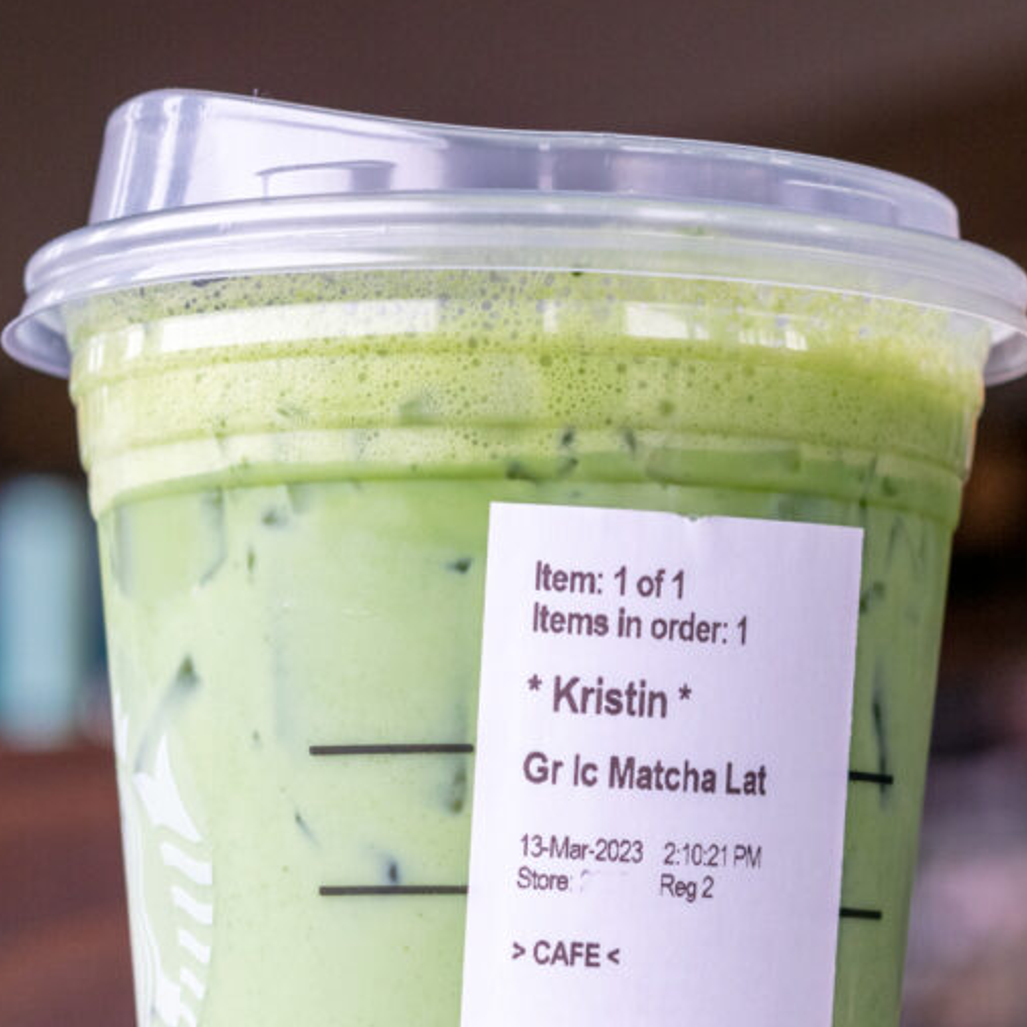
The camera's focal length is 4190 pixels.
Camera-to-starbucks cup at column 514, row 785 range? (in inches) Number only.

15.8

Determine whether point column 174, row 698 is positioned at a distance of less than 30 inches from the camera.

yes

What distance separates the clear plastic lid at column 494, row 215 from the camera? (in inches) Number only.

16.1

Estimate how far from the lens the printed receipt label at column 649, row 930 is. (in inches) Number only.

15.9

